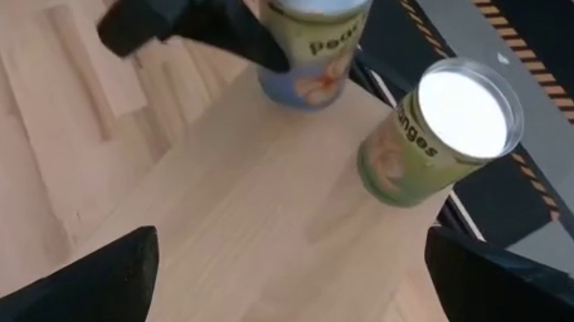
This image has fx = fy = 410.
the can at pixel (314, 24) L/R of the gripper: right
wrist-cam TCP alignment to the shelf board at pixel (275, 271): 0mm left; 112mm down
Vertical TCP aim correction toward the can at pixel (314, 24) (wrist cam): up
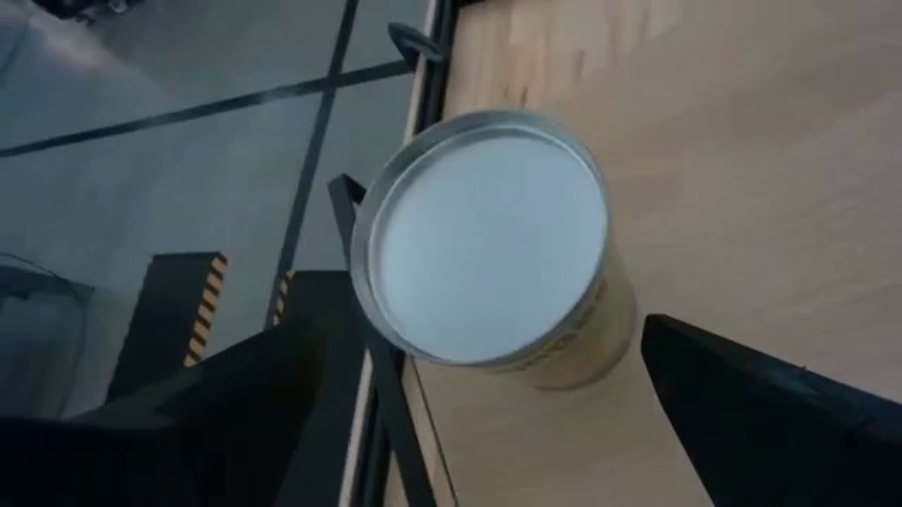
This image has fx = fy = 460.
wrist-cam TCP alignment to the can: 1mm left; 17mm up
